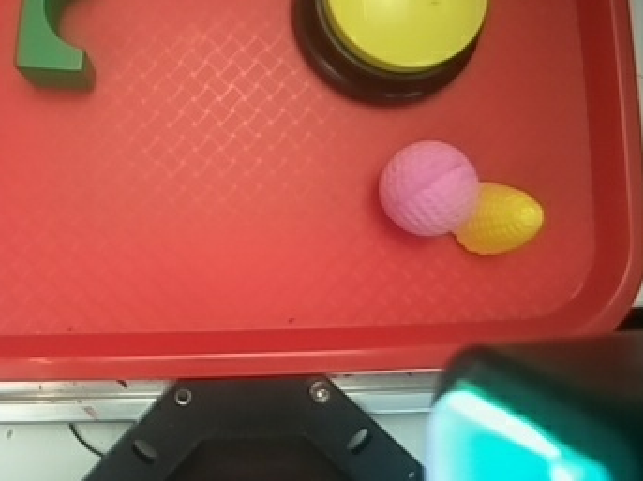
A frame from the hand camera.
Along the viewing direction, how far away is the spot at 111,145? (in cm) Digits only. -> 27.5
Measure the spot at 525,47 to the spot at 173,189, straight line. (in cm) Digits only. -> 18.6
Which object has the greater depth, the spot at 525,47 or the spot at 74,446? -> spot at 525,47
